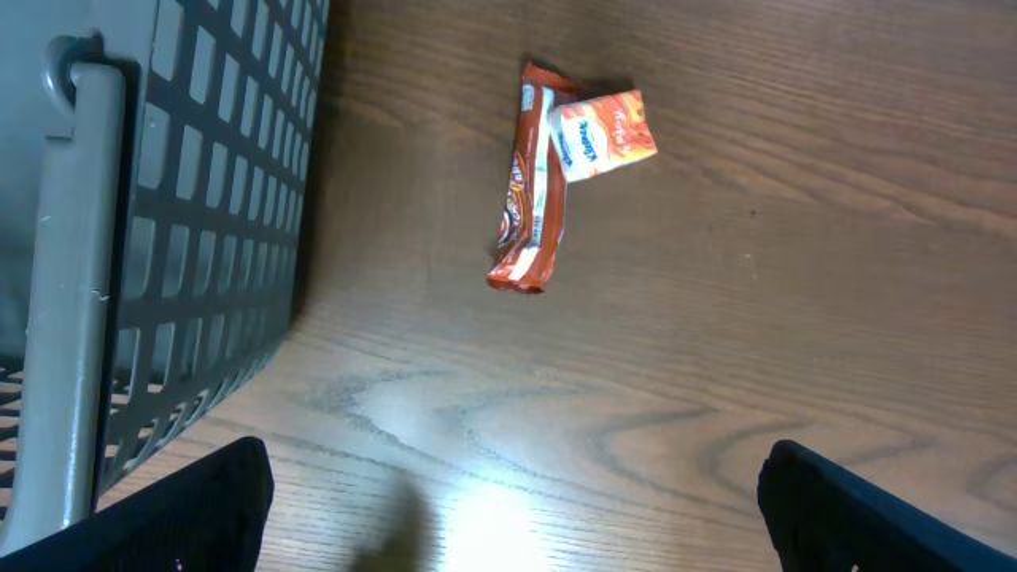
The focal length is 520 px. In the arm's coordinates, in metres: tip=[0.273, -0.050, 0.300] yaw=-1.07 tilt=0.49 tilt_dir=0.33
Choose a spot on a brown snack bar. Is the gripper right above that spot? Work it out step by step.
Brown snack bar: at (534, 204)
Going straight down, the gripper lands at: (473, 338)
Offset right in the picture ≈ 0.042 m
Offset up in the picture ≈ 0.100 m
Picture right, in the arm's axes = (cos(yaw), sin(yaw)) = (cos(-1.07), sin(-1.07)) = (0.480, -0.877)
Picture up, in the arm's axes = (-sin(yaw), cos(yaw)) = (0.877, 0.480)
Move = offset right × picture right + offset up × picture up = 0.042 × (0.480, -0.877) + 0.100 × (0.877, 0.480) = (0.108, 0.011) m
New position = tip + move = (0.273, -0.050) + (0.108, 0.011) = (0.381, -0.039) m
Distance to move = √(0.108² + 0.011²) = 0.109 m
Lined up (within 0.02 m)? 0.109 ≥ 0.02, so no
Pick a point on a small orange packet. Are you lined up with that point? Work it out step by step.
Small orange packet: at (601, 137)
Going straight down, the gripper lands at: (473, 338)
Offset right in the picture ≈ 0.087 m
Offset up in the picture ≈ 0.146 m
Picture right, in the arm's axes = (cos(yaw), sin(yaw)) = (cos(-1.07), sin(-1.07)) = (0.480, -0.877)
Picture up, in the arm's axes = (-sin(yaw), cos(yaw)) = (0.877, 0.480)
Move = offset right × picture right + offset up × picture up = 0.087 × (0.480, -0.877) + 0.146 × (0.877, 0.480) = (0.170, -0.006) m
New position = tip + move = (0.273, -0.050) + (0.170, -0.006) = (0.443, -0.056) m
Distance to move = √(0.170² + (-0.006)²) = 0.170 m
Lined up (within 0.02 m)? 0.170 ≥ 0.02, so no
